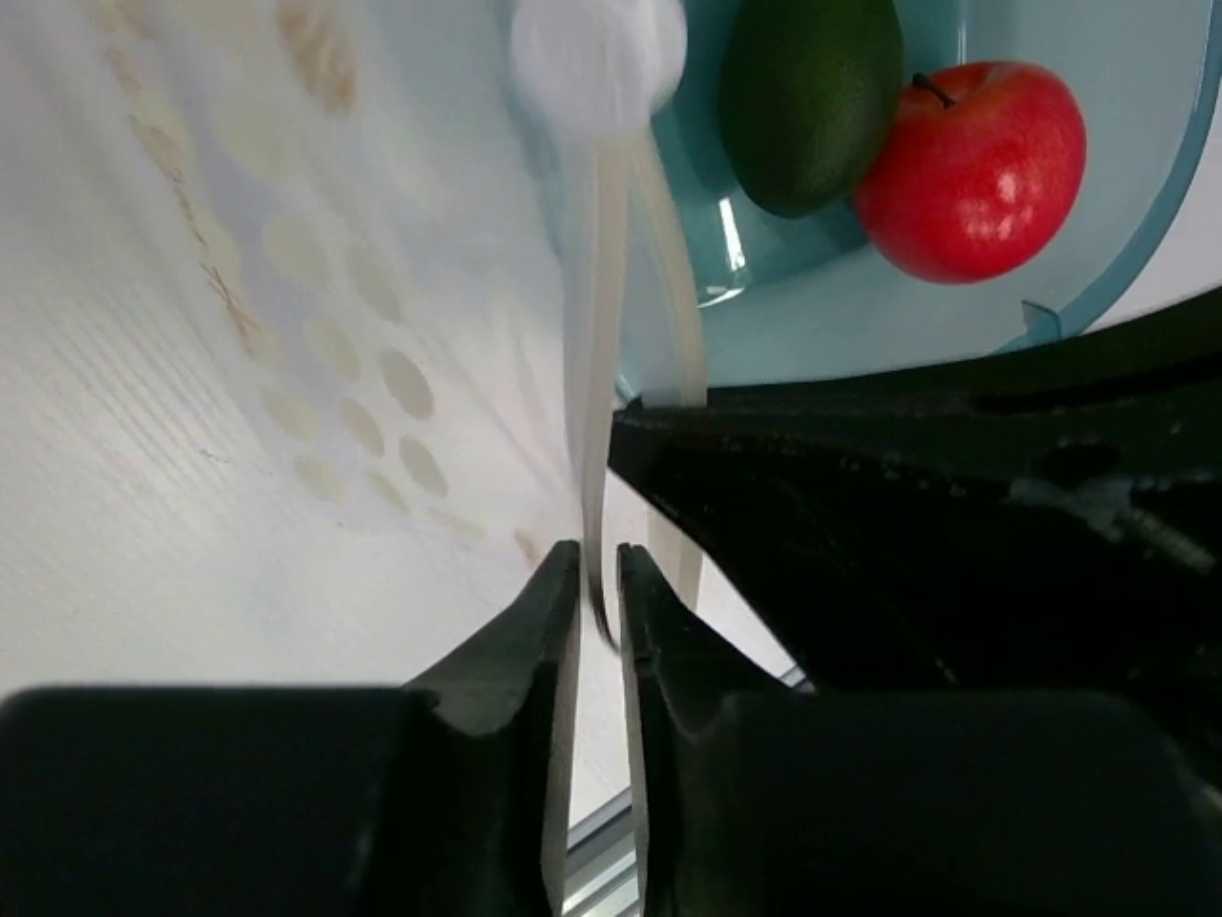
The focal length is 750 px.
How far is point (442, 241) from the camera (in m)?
0.260
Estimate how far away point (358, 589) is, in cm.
29.7
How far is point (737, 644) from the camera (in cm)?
39.2
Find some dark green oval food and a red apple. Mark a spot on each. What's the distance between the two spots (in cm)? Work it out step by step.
Dark green oval food: pixel (812, 67), depth ≈ 23.2 cm
Red apple: pixel (974, 182), depth ≈ 25.6 cm
Offset across the image ≈ 6.8 cm
Depth offset = 25.6 - 23.2 = 2.4 cm
Distance = sqrt(offset across the image^2 + depth offset^2) = sqrt(6.8^2 + 2.4^2) = 7.2 cm
